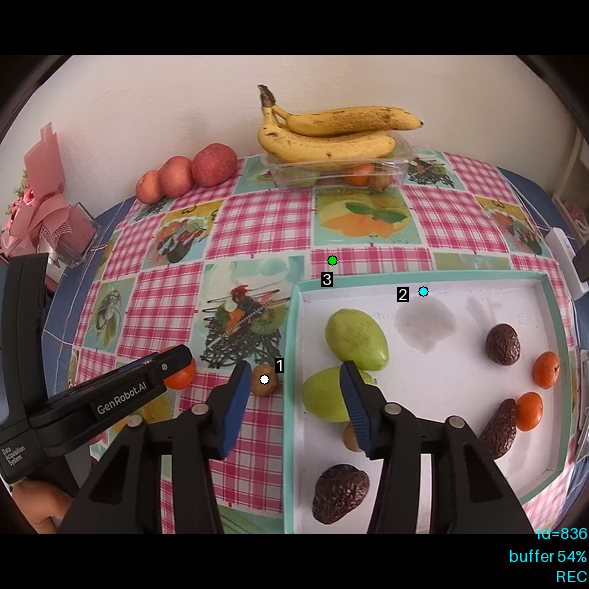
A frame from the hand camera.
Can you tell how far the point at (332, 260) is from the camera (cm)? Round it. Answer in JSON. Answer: {"estimate_cm": 22}
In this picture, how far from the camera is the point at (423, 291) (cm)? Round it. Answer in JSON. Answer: {"estimate_cm": 18}
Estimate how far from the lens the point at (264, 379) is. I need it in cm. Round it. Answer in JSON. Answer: {"estimate_cm": 17}
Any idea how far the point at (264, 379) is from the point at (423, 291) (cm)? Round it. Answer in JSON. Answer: {"estimate_cm": 16}
